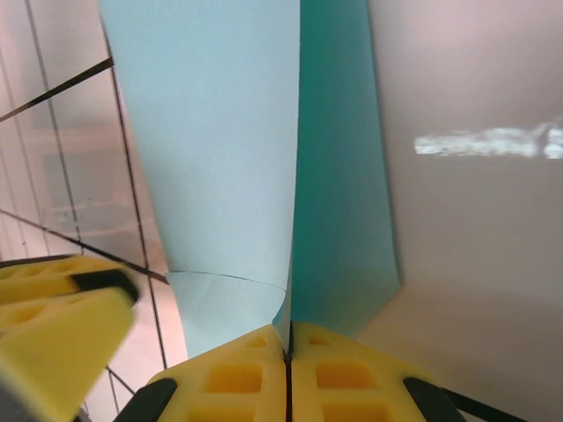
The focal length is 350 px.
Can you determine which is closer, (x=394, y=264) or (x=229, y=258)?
(x=394, y=264)

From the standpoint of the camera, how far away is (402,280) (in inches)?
3.16

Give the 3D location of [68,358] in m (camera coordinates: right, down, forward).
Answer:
(-0.065, 0.044, 0.106)

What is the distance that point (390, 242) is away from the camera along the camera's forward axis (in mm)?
80

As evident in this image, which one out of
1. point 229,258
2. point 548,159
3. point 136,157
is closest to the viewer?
point 548,159

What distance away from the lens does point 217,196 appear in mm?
120

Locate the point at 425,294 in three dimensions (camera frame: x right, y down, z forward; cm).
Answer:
(3.2, 1.8, 7.7)

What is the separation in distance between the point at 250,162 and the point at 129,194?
9.2cm

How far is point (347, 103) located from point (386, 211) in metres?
0.03

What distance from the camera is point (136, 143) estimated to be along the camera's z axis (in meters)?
0.15

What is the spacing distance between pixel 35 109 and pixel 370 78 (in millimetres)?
264

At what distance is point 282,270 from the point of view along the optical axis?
0.348ft

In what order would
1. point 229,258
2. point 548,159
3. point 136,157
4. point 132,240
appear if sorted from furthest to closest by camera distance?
point 132,240 > point 136,157 > point 229,258 > point 548,159

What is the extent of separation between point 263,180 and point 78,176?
16.4cm

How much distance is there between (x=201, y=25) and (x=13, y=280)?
118 mm

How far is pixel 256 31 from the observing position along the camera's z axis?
3.62 inches

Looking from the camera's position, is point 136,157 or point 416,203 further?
point 136,157

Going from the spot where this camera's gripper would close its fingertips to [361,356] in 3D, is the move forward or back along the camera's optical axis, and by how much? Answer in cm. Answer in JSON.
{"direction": "back", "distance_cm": 2.2}

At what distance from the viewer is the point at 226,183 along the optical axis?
115 millimetres

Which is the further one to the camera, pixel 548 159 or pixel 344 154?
pixel 344 154

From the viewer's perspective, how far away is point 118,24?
14.2 centimetres

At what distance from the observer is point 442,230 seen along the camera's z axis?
7.2cm

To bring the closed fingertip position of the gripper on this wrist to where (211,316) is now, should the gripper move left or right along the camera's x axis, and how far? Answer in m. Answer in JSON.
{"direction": "left", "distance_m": 0.030}

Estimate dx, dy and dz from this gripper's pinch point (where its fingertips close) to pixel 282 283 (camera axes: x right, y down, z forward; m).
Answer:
(-0.002, -0.013, 0.014)

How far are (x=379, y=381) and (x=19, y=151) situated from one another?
0.36 meters

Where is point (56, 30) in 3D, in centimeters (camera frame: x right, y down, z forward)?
(-12.2, -10.1, 18.8)

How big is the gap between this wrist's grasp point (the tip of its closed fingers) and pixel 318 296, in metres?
0.01
